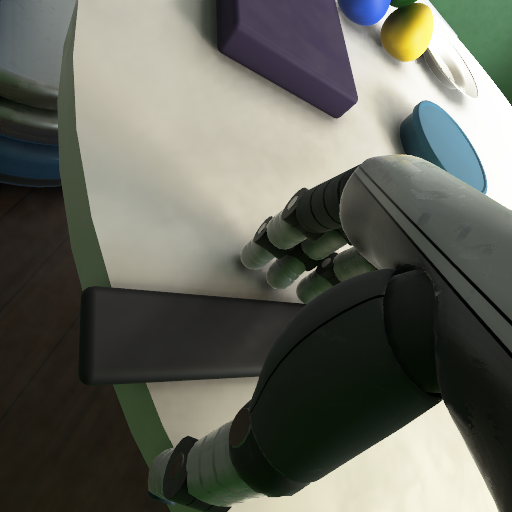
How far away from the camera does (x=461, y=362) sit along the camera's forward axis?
8.2cm

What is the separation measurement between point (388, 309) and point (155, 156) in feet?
0.728

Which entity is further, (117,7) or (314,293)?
(117,7)

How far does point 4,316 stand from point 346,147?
758 mm

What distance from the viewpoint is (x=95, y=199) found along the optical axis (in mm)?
239

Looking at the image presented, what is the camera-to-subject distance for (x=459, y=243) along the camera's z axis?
9.7cm

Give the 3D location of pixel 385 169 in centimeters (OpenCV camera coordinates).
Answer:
(4.6, -3.1, 14.4)

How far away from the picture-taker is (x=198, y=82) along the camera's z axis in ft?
1.114

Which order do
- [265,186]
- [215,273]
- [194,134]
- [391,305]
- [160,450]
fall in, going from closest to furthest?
[391,305]
[160,450]
[215,273]
[194,134]
[265,186]

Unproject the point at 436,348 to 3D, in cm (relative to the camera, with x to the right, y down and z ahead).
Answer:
(4.0, 2.1, 9.0)

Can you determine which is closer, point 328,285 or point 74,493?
point 328,285

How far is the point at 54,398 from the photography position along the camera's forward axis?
2.684 ft

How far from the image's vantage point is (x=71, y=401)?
32.83 inches

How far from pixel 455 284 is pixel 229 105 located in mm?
303

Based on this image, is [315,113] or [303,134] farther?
[315,113]

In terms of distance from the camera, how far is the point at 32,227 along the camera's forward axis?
3.045 feet

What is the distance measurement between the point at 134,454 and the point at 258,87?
0.797 m

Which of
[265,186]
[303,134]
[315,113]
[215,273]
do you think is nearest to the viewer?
[215,273]

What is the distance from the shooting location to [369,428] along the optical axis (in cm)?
10.5

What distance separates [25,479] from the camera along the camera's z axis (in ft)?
2.428

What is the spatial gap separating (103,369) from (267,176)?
0.211 m

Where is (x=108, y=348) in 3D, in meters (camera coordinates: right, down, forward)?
(-0.072, 0.045, 0.198)

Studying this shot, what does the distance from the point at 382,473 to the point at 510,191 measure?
658 millimetres
